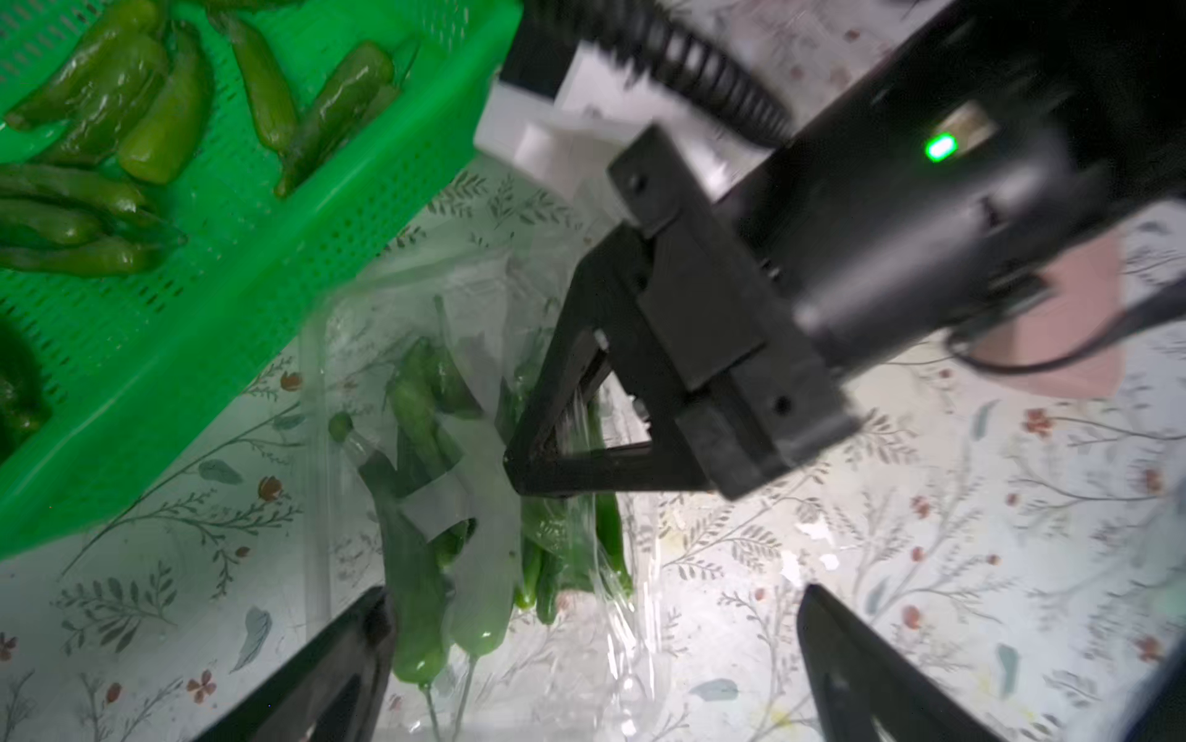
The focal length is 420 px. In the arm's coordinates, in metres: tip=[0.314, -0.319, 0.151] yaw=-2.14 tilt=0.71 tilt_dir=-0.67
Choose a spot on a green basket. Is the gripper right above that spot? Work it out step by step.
Green basket: pixel (192, 335)
Going straight down, the gripper lands at: (571, 531)
Error right in the picture ~ -0.127 m
Error up in the picture ~ 0.069 m
Picture right, in the arm's axes = (cos(yaw), sin(yaw)) = (cos(-2.14), sin(-2.14)) = (-0.539, -0.842)
Picture up, in the arm's axes = (-sin(yaw), cos(yaw)) = (0.842, -0.539)
Move = error right * picture right + error up * picture up = -0.127 * (-0.539, -0.842) + 0.069 * (0.842, -0.539) = (0.127, 0.070) m
Goal = tip + move = (0.314, -0.319) + (0.127, 0.070) = (0.441, -0.249) m
Distance to move = sqrt(0.127**2 + 0.070**2) = 0.145 m
Lined up (within 0.02 m)? 0.145 >= 0.02, so no
